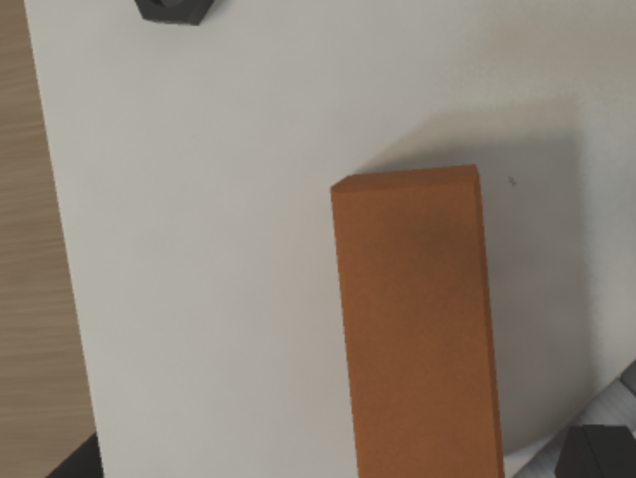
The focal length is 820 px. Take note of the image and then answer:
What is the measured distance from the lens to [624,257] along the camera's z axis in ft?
0.640

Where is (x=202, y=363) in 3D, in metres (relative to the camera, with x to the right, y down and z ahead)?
(-0.030, 0.033, 0.216)

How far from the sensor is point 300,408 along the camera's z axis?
8.41 inches

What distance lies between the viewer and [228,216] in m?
0.209

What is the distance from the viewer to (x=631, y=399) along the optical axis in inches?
7.48

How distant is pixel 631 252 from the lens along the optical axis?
19.5cm

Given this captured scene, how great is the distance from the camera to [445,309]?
0.557ft

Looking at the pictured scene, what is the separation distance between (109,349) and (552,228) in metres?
0.117

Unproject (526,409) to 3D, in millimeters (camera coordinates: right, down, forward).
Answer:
(49, 40, 204)

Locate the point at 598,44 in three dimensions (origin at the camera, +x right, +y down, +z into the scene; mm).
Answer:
(63, -44, 189)

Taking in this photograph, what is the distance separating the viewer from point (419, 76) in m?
0.196

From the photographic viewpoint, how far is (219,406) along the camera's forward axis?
21.7cm

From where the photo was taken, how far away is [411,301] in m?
0.171
